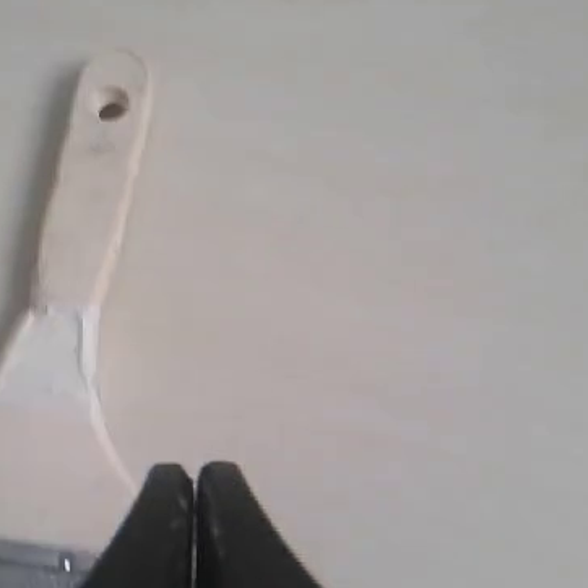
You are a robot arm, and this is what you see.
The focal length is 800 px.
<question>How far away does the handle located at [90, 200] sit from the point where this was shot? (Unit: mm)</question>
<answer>Approx. 261 millimeters.</answer>
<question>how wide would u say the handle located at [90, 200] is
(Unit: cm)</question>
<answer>Approx. 2.5 centimeters.</answer>
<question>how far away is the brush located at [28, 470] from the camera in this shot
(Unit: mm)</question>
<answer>Approx. 230 millimeters.</answer>
